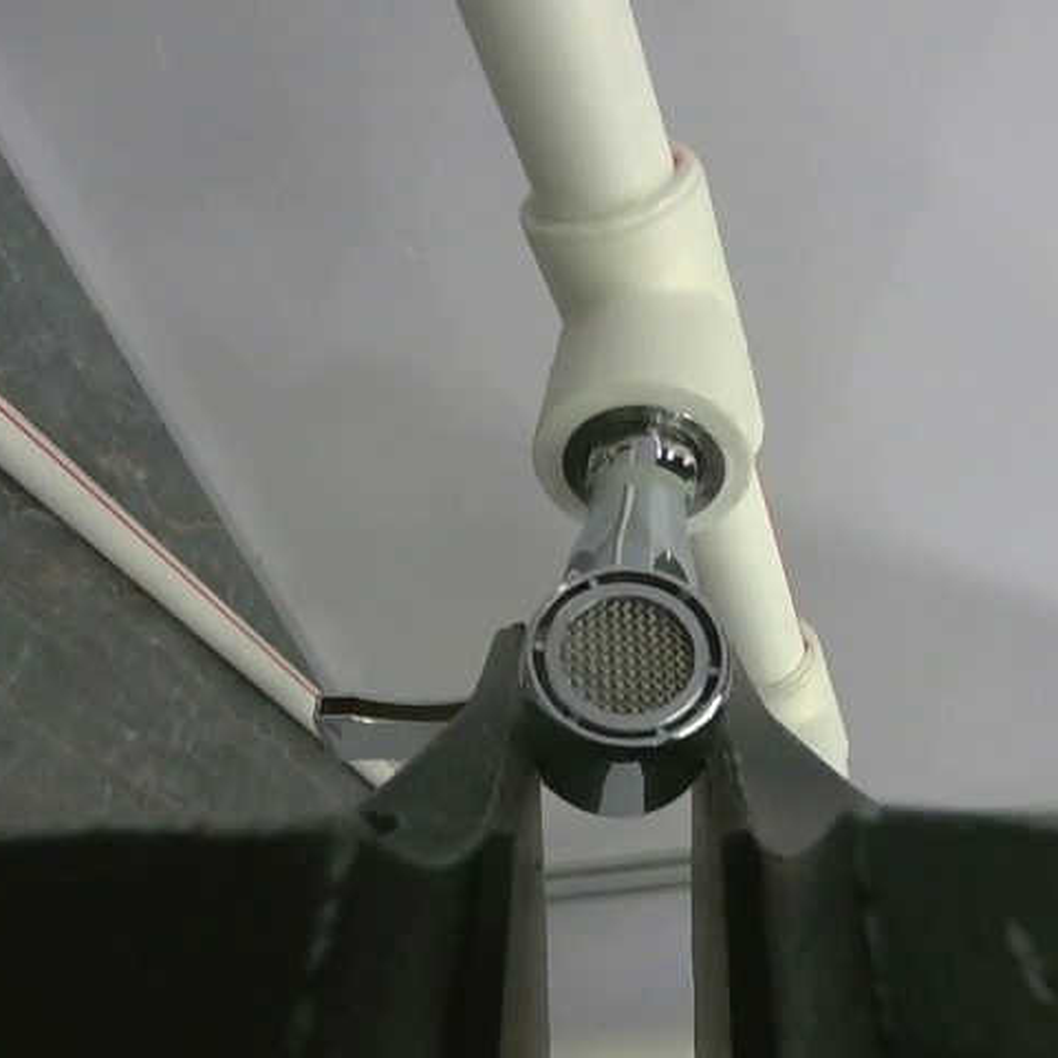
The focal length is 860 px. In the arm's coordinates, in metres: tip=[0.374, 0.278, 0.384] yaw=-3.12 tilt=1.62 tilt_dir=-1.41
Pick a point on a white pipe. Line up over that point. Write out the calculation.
White pipe: pixel (565, 65)
Where the gripper would land: left of the picture
Gap right in the picture ~ -0.081 m (measured parallel to the ground, though from here the point appears right of the landing spot)
Gap up in the picture ~ 0.041 m
Picture right, in the arm's axes = (cos(yaw), sin(yaw)) = (cos(-3.12), sin(-3.12)) = (-1.000, -0.022)
Picture up, in the arm's axes = (-sin(yaw), cos(yaw)) = (0.022, -1.000)
Move = gap right * picture right + gap up * picture up = -0.081 * (-1.000, -0.022) + 0.041 * (0.022, -1.000) = (0.082, -0.039) m
Goal = tip + move = (0.374, 0.278) + (0.082, -0.039) = (0.456, 0.239) m
Length of the move = sqrt(0.082**2 + (-0.039)**2) = 0.091 m
Lined up before the move (within 0.02 m)? 0.091 >= 0.02, so no
